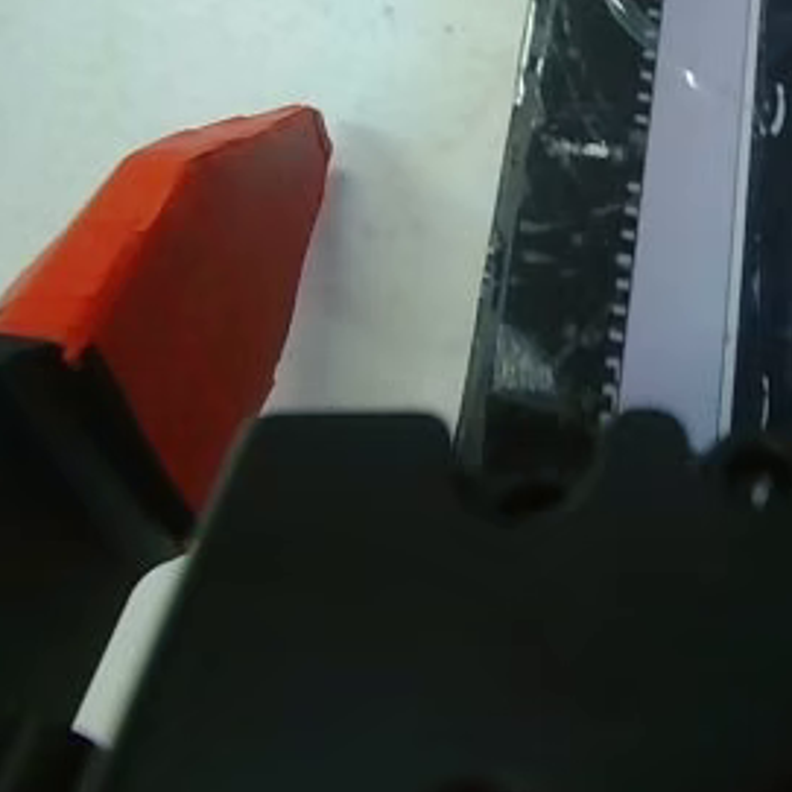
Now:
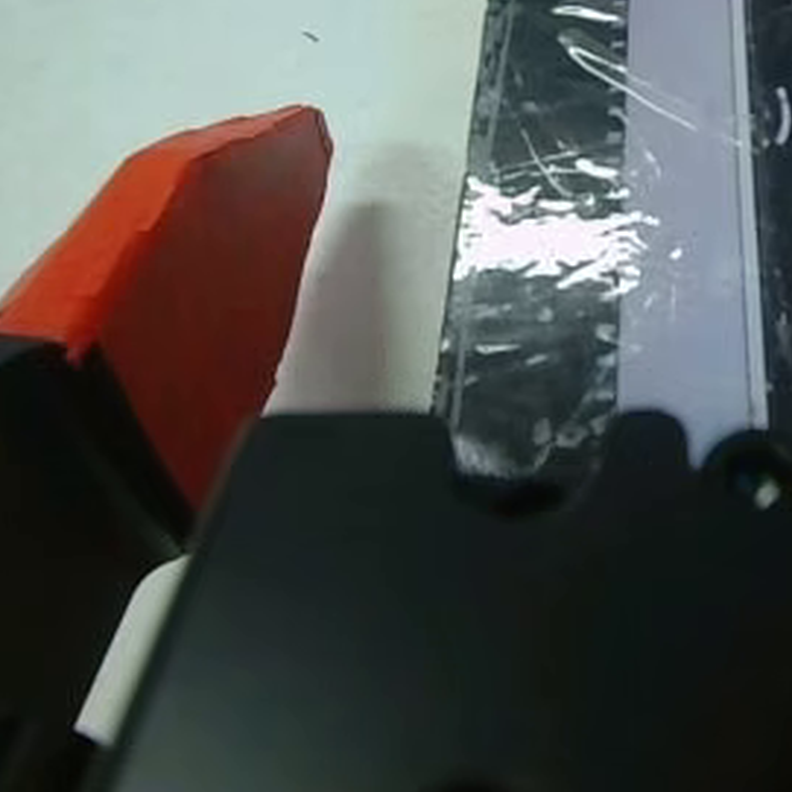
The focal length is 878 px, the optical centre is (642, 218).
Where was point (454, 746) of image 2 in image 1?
on the gripper
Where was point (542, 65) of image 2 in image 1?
moved
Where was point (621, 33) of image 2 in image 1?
moved
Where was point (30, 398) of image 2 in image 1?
on the gripper
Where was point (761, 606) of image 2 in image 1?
on the gripper
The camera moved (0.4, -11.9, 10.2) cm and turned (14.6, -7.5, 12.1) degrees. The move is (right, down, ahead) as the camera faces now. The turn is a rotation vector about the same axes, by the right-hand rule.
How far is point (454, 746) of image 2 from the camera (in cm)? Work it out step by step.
Match in image 1: it moves with the camera, so can't triangulate
Depth by eye ~ 4.3 cm
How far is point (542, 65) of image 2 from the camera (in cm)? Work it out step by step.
Match in image 1: it moved, so can't triangulate
Depth by eye ~ 10.2 cm
